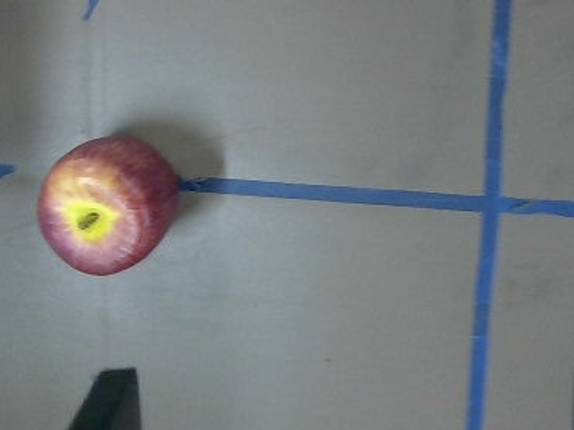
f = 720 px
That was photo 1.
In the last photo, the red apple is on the left.
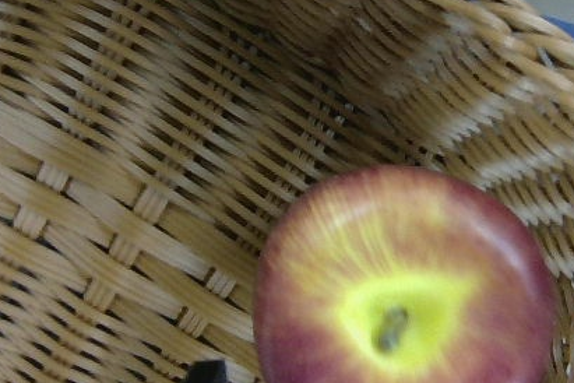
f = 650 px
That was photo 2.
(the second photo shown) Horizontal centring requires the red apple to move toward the left.
